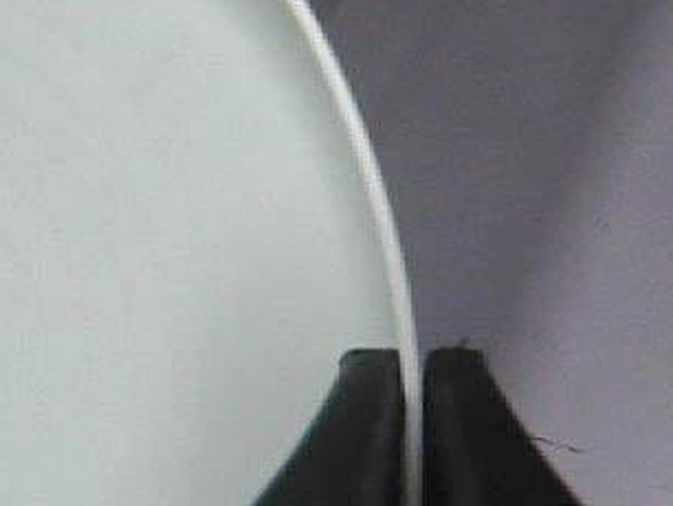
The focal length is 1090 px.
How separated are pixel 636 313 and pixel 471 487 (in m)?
1.167

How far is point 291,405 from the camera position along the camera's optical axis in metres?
0.165

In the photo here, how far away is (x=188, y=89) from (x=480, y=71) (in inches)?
54.19

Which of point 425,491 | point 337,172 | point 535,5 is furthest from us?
point 535,5

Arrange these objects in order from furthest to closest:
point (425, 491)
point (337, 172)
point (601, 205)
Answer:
point (601, 205)
point (337, 172)
point (425, 491)

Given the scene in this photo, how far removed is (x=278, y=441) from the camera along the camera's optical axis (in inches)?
6.48

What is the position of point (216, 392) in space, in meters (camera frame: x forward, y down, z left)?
(0.170, 0.021, 0.018)

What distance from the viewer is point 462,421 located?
0.100 m

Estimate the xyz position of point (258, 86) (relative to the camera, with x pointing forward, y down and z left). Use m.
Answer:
(0.171, -0.026, 0.012)

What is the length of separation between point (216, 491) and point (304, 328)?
0.027 m

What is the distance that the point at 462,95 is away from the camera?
1489 mm

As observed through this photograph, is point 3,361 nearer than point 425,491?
No

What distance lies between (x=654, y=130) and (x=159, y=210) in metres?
1.302

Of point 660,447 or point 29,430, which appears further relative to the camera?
point 660,447

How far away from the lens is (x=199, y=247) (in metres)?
0.174

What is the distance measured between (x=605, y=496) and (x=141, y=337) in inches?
38.66

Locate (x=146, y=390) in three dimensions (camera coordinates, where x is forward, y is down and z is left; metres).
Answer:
(0.175, 0.021, 0.029)

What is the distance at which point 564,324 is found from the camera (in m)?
1.217

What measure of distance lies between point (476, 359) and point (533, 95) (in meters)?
1.397

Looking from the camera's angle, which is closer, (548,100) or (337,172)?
(337,172)

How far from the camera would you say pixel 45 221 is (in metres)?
0.183

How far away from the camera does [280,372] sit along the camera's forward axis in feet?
0.547

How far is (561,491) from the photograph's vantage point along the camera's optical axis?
0.087 meters
